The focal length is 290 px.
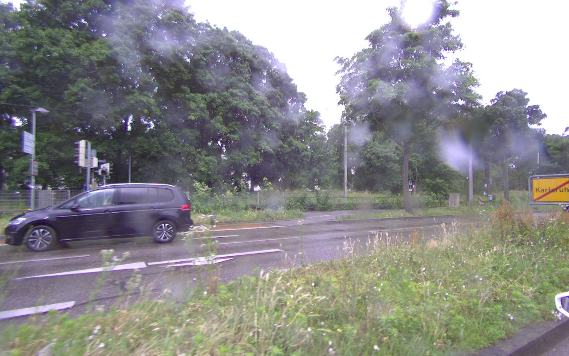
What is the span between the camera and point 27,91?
2009 cm

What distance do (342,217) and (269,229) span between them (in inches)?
147

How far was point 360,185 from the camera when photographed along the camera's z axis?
43.3m

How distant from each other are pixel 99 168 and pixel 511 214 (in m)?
23.8

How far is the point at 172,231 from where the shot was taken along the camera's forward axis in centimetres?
849

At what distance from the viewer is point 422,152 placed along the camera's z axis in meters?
43.0

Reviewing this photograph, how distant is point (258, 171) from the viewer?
115 ft

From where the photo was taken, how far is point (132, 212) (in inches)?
313

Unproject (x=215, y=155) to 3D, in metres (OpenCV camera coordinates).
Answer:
(-7.43, -2.42, 30.34)

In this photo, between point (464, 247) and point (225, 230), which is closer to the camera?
point (464, 247)

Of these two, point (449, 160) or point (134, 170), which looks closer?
point (134, 170)

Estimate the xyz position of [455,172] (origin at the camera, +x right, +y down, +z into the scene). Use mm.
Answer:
(27563, -1248, 47564)

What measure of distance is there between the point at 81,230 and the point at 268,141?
24.3 metres

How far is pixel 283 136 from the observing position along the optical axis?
36844 mm

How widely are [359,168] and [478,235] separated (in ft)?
130

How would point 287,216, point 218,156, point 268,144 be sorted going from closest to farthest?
point 287,216 < point 218,156 < point 268,144

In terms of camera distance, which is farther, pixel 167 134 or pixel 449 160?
pixel 449 160

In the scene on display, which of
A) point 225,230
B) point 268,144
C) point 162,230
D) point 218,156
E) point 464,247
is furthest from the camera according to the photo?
point 268,144

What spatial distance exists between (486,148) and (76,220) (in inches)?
1091

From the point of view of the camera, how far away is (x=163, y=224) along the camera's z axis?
8.30 metres

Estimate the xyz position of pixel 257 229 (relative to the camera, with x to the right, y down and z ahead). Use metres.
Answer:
(-1.39, 2.32, 14.15)

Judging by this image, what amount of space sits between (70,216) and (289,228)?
32.2ft

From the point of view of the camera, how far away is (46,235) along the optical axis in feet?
23.4
